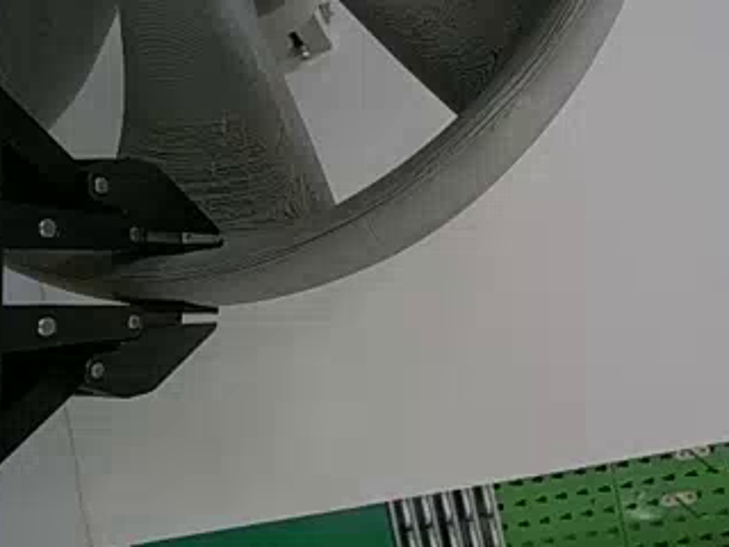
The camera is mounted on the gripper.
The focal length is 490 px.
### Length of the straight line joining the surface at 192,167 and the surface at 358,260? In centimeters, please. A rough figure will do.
The actual distance between the surface at 192,167 and the surface at 358,260 is close to 7cm.

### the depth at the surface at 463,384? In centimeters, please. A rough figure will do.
Relative to the camera, the surface at 463,384 sits at a depth of 29cm.

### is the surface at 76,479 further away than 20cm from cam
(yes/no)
yes

